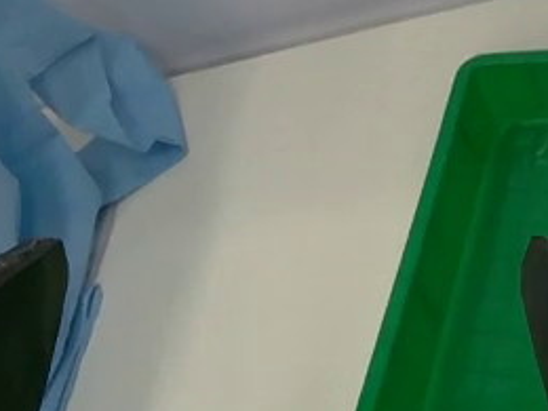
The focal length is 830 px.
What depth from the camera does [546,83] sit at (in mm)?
559

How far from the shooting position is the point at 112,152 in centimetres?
75.7

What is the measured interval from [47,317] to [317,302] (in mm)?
463

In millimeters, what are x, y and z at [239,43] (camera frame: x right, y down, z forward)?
(-35, -165, 830)

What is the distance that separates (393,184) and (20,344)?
516 mm

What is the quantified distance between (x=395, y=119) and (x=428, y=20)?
111 mm

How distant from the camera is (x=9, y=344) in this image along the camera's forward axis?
4.89 inches

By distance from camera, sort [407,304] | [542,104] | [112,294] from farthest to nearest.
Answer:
[112,294] > [542,104] > [407,304]

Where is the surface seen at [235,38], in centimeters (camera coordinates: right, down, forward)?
(-3.9, -16.8, 82.5)

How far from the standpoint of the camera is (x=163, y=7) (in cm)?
80.3

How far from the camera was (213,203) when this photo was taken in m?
0.706

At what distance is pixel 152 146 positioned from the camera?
0.764m

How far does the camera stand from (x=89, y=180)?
710 mm

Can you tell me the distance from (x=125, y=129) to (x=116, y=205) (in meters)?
0.073

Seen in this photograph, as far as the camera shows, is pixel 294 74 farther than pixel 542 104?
Yes

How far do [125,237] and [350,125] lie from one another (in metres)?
0.222

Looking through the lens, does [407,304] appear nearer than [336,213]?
Yes

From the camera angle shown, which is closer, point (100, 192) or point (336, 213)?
point (336, 213)

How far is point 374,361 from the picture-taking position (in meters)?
0.478

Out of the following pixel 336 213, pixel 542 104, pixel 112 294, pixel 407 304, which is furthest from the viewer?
pixel 112 294

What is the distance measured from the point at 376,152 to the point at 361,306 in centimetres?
13.6

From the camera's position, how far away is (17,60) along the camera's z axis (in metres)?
0.666

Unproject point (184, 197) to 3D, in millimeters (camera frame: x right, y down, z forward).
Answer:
(-78, -8, 729)
